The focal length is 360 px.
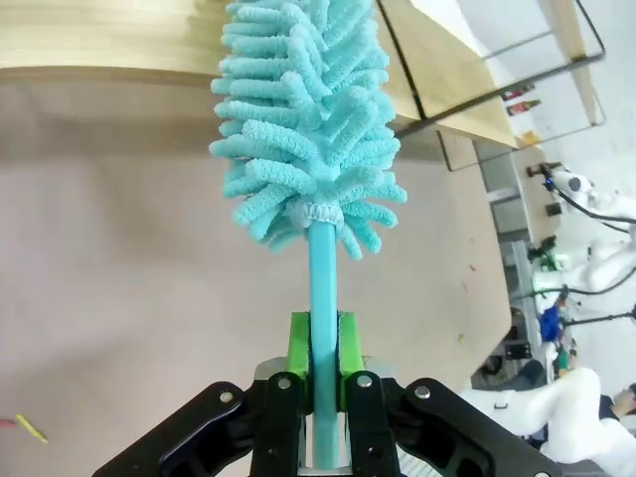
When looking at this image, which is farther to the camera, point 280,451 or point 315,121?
point 315,121

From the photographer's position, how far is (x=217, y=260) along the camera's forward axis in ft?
1.114

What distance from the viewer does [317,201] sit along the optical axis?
0.132 m

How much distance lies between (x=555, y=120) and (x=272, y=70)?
10.801 feet

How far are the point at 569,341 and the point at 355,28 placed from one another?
2510 millimetres

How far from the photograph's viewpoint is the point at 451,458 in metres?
0.090

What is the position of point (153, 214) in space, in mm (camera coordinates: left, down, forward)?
(149, -27, 302)

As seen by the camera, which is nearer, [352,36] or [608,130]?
[352,36]

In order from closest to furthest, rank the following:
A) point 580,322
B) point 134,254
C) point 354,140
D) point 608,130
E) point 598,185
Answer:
point 354,140, point 134,254, point 580,322, point 608,130, point 598,185

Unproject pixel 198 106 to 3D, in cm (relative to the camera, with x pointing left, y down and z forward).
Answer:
(12.7, -14.5, 35.0)

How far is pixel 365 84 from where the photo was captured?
0.144 meters

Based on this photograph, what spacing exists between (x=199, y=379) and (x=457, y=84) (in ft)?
1.591

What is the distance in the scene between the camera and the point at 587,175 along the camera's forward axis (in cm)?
243.6

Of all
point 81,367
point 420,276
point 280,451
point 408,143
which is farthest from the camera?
point 408,143

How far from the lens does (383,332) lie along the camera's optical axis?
49.1cm

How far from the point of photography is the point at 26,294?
0.698ft

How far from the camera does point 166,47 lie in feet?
0.528

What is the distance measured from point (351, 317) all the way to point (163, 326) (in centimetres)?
21.4

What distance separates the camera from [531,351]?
5.283 feet

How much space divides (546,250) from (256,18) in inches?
77.20

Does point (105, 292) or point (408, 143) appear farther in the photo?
point (408, 143)

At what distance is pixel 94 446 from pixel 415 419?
27.2 centimetres

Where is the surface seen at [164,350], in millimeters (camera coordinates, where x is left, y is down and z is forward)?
(135, 93, 287)
